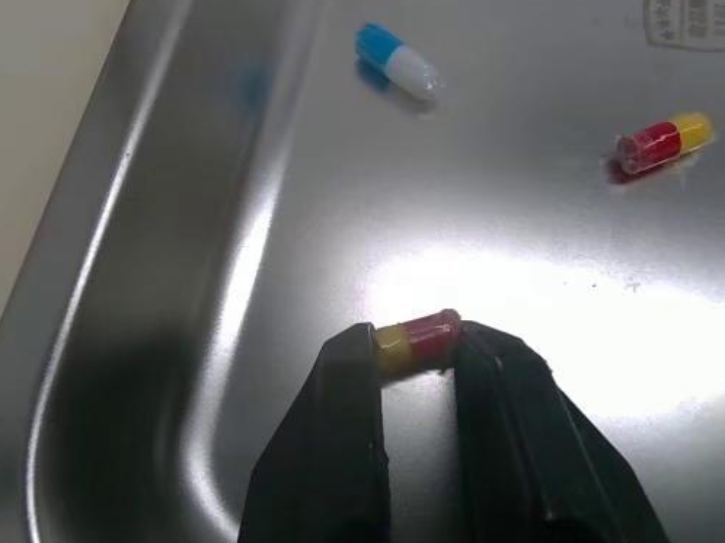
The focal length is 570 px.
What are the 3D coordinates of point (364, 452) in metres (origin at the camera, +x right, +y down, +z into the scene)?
(0.000, 0.020, 0.064)

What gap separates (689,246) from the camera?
111 mm

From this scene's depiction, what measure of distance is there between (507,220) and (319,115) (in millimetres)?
47

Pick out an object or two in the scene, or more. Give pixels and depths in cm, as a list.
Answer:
- tray wall (74, 373): 9.0 cm
- blue-white capsule (396, 61): 12.2 cm
- red-yellow capsule (664, 143): 11.0 cm

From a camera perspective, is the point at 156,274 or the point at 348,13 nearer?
the point at 156,274

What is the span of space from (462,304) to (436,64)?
57 millimetres

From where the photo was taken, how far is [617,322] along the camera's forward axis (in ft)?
0.347

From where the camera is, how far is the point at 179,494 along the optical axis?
9.6 centimetres

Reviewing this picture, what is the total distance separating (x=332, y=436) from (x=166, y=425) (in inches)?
1.85

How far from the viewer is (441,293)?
110 mm

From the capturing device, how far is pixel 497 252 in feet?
0.369

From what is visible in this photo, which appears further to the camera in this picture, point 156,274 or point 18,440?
point 156,274

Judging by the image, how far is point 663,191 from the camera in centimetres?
11.5

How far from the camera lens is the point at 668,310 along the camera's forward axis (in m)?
0.106

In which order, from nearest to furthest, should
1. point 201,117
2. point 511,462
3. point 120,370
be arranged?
point 511,462, point 120,370, point 201,117

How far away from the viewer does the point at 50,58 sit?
0.467 ft

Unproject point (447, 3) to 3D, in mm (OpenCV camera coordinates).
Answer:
(20, -64, 136)

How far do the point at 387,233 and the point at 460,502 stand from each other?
52mm
